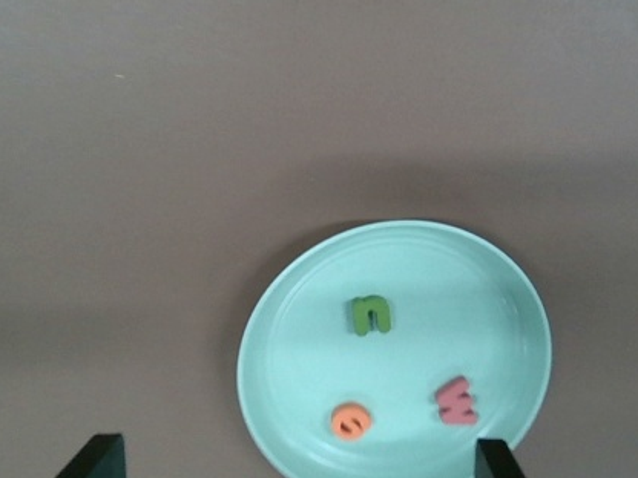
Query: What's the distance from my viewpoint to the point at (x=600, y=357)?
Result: about 40.2 cm
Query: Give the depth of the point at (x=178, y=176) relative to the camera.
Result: about 35.3 cm
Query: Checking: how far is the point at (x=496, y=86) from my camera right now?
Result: about 34.9 cm
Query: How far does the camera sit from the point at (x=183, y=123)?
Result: about 34.4 cm
